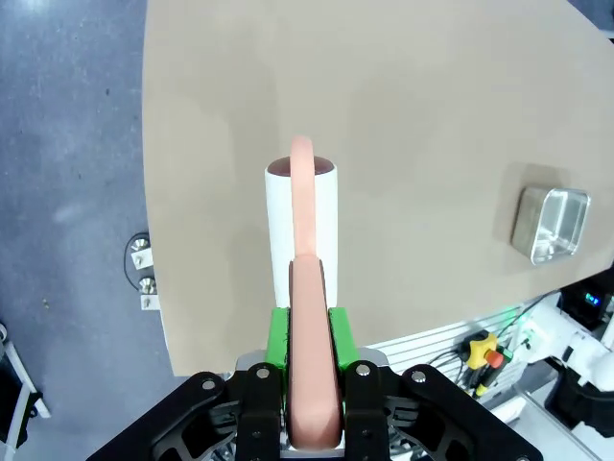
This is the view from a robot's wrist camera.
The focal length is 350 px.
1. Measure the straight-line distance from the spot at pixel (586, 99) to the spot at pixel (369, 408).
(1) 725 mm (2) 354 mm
(1) 725 mm
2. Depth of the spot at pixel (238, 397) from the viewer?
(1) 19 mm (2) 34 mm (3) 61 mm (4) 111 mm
(4) 111 mm
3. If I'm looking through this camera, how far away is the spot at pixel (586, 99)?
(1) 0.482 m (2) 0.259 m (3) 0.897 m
(1) 0.482 m
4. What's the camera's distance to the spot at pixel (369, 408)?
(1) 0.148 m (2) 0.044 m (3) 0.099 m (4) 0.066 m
(3) 0.099 m
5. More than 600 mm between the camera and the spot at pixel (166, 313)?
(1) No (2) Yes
(1) No
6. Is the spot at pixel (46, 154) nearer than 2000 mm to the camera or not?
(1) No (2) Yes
(2) Yes
